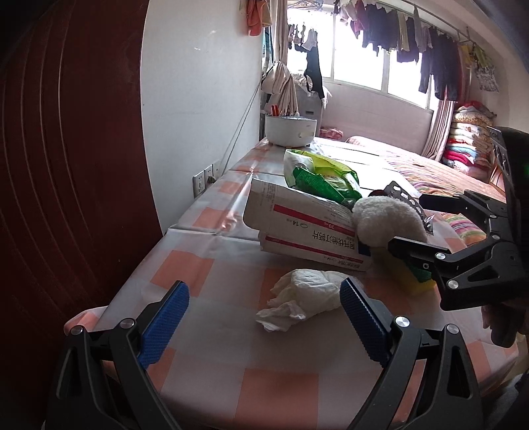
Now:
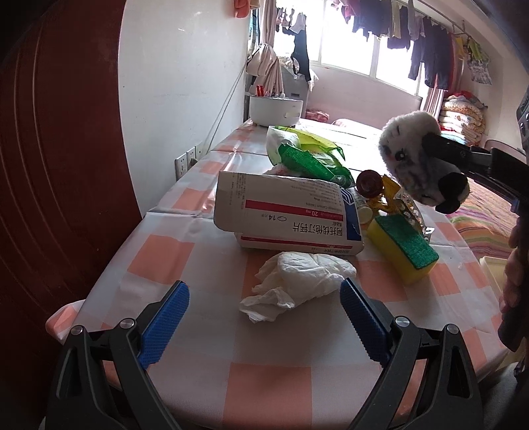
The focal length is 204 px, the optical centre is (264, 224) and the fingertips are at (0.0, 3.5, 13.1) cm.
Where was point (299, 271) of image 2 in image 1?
[311, 286]
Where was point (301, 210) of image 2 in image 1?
[320, 221]
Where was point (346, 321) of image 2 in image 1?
[349, 325]
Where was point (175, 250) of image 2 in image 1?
[195, 265]
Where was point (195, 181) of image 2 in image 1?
[214, 200]
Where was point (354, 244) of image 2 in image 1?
[365, 259]
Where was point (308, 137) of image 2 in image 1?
[323, 160]
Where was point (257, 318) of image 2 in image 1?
[271, 327]
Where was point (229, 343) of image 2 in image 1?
[244, 351]
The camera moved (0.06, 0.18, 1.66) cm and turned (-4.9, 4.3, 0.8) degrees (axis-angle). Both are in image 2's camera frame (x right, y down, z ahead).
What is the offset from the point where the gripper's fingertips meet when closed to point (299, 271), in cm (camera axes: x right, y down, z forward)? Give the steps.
In image 1: (311, 286)
Lens distortion: small
Without the rotation = (311, 286) rotated by (4.9, -4.3, -0.8) degrees = (295, 266)
Disparity in y = 266 - 271 = -5 px, too small to triangulate
Estimated depth ≈ 14.0 cm
Right of the camera = (x - centre x) * depth / focal length = (299 - 264) * 14.0 / 204 = 2.4 cm
Down from the camera = (y - centre y) * depth / focal length = (271 - 224) * 14.0 / 204 = 3.2 cm
From the fingertips = (right, down, depth) - fingertips = (2.4, 3.2, 14.0) - (0.0, 3.5, 13.1) = (2.4, -0.3, 0.9) cm
If I closed now, would that point be between the fingertips? maybe
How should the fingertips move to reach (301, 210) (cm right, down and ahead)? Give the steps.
In image 1: (320, 221)
Lens distortion: small
Without the rotation = (320, 221) rotated by (4.9, -4.3, -0.8) degrees = (304, 203)
Disparity in y = 203 - 210 = -7 px, too small to triangulate
Estimated depth ≈ 18.9 cm
Right of the camera = (x - centre x) * depth / focal length = (301 - 264) * 18.9 / 204 = 3.4 cm
Down from the camera = (y - centre y) * depth / focal length = (210 - 224) * 18.9 / 204 = -1.3 cm
From the fingertips = (right, down, depth) - fingertips = (3.4, -1.3, 18.9) - (0.0, 3.5, 13.1) = (3.4, -4.8, 5.8) cm
If I closed now, would that point be between the fingertips? no
